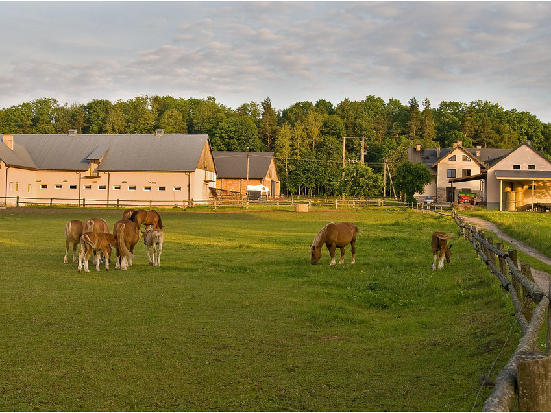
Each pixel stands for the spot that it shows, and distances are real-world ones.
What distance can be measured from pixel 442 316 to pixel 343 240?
662cm

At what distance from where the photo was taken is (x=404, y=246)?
21.5 meters

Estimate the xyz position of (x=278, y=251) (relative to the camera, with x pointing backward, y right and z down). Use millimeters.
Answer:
(-19711, 91, 1647)

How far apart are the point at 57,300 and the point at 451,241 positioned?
17.5 m

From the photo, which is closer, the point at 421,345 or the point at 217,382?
the point at 217,382

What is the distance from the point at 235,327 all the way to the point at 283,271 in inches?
233

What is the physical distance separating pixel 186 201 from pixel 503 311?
47019mm

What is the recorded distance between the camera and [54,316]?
30.3 feet

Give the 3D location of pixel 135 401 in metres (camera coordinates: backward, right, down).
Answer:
(-5.80, -1.50, 2.10)

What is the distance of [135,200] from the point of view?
175ft

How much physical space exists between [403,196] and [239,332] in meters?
71.5

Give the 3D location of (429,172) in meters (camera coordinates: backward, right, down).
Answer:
(-68.78, 19.32, -4.32)

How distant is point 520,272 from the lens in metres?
8.38

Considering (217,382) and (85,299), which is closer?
(217,382)

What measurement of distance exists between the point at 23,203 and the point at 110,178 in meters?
8.71

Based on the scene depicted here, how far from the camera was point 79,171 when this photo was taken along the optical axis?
56.3 m

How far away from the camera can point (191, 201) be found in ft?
170

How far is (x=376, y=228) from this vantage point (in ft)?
107

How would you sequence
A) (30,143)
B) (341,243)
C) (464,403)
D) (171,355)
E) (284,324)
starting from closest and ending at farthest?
(464,403) → (171,355) → (284,324) → (341,243) → (30,143)

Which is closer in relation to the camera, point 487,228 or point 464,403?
point 464,403

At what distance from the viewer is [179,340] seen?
8.04 metres

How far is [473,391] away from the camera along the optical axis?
5.95 meters

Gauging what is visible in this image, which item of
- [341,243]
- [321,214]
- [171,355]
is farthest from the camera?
[321,214]
